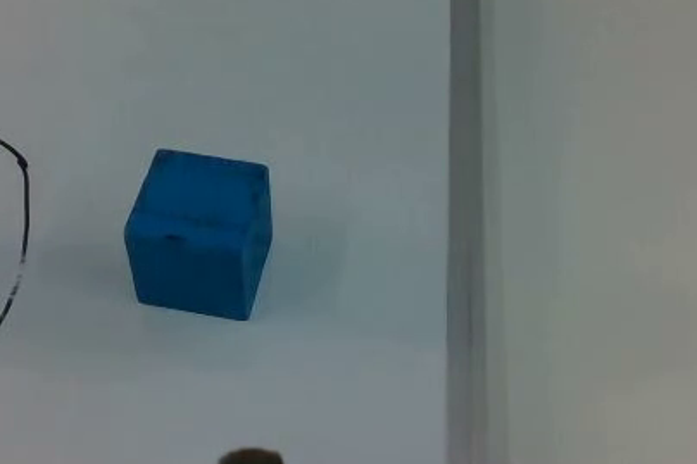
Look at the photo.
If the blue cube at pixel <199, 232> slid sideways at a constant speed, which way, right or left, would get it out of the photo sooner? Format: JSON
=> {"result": "left"}
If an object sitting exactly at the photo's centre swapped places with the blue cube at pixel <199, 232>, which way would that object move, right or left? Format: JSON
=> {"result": "left"}
